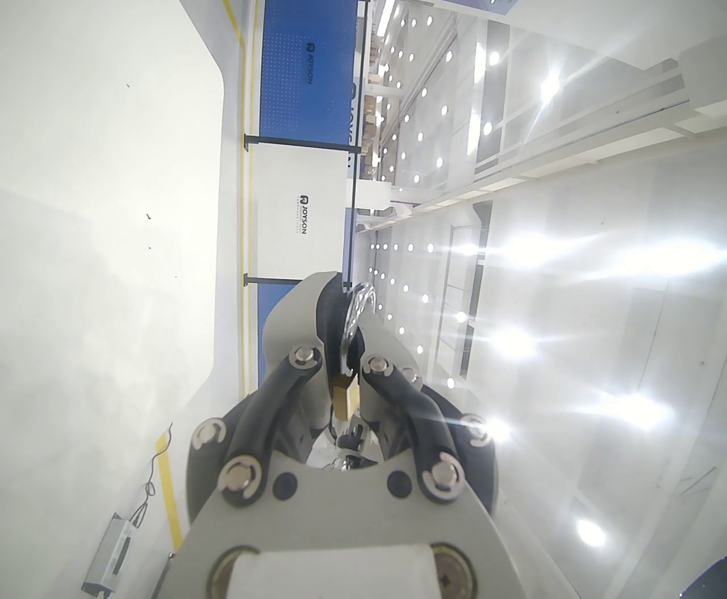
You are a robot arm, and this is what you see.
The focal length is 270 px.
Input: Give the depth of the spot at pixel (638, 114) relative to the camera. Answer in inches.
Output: I'd estimate 111.2 inches.
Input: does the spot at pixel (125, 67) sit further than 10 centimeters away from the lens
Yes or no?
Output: yes
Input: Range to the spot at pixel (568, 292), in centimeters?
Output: Its depth is about 402.9 centimeters.
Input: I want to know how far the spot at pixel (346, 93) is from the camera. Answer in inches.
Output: It's 103.0 inches away.
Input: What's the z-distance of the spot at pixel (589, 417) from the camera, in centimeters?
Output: I'd say 360.7 centimeters.
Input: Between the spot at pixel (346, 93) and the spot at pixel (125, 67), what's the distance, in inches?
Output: roughly 117.6 inches
